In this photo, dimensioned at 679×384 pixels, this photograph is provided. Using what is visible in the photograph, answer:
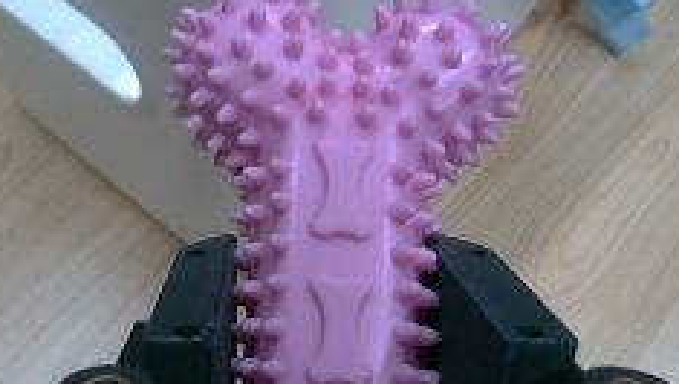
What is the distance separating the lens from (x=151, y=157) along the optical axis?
0.681 feet

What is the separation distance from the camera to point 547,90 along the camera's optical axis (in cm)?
34.8

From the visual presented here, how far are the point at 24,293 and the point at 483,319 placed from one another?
0.698ft

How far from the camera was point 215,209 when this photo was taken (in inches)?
8.18

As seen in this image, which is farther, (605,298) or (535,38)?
(535,38)

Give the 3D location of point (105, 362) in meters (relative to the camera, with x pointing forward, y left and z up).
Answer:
(0.224, 0.089, -0.064)

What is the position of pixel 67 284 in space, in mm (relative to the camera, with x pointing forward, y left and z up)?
(238, 109, -37)

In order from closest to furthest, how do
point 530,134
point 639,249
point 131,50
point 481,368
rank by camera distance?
point 481,368 < point 131,50 < point 639,249 < point 530,134

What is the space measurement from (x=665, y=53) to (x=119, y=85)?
31.5 cm

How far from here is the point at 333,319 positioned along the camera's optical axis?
7.9cm

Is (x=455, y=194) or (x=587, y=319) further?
(x=455, y=194)

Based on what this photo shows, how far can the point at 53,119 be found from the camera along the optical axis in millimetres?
249

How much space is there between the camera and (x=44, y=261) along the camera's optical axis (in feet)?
0.793

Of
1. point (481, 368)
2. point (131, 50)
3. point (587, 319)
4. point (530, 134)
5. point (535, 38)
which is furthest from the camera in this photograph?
point (535, 38)

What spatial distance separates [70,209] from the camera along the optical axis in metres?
0.257

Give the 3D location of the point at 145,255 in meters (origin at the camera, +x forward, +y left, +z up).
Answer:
(0.252, 0.081, -0.026)

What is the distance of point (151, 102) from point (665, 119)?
278 mm

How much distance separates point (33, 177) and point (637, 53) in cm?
32.6

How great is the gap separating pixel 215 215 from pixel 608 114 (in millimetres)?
228

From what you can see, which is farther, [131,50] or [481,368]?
[131,50]

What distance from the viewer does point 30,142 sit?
27.2 centimetres

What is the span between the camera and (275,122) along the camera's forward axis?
89 millimetres
